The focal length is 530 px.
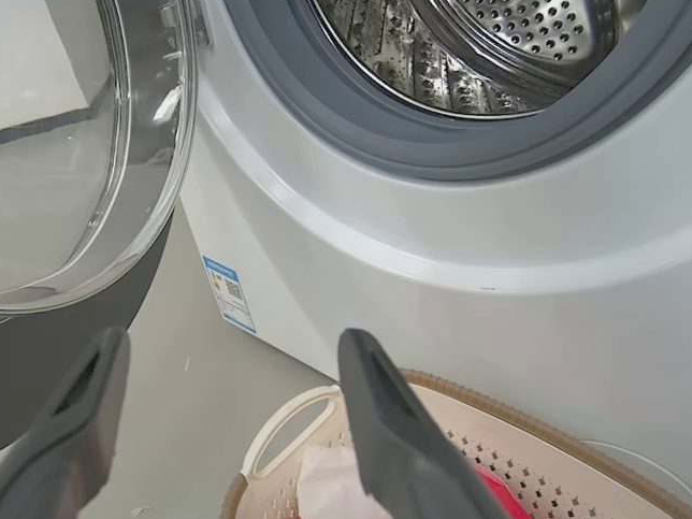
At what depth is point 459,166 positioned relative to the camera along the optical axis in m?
0.405

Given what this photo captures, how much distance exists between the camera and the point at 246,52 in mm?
470

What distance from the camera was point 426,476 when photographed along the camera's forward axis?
0.243 feet

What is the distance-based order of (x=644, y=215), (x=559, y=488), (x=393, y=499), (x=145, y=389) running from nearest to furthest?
1. (x=393, y=499)
2. (x=644, y=215)
3. (x=559, y=488)
4. (x=145, y=389)

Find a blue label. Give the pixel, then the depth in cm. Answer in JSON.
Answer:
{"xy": [228, 294], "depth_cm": 72.1}

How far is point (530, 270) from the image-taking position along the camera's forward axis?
407 mm

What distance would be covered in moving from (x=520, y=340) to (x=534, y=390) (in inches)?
1.98

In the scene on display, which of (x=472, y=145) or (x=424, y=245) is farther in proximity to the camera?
(x=424, y=245)

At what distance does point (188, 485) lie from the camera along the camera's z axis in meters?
0.587

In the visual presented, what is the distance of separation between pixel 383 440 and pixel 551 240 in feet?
1.102

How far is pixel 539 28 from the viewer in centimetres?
70.9

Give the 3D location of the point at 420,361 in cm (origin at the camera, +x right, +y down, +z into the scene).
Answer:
(6.8, 9.7, 52.3)

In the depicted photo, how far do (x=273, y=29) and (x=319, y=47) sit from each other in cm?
5.5

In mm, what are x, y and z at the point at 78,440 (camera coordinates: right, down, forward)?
(-41, 28, 74)

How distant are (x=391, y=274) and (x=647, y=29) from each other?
9.61 inches

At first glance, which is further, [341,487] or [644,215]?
[341,487]

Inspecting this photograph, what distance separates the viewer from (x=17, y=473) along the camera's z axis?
0.065 metres

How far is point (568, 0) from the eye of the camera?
26.71 inches
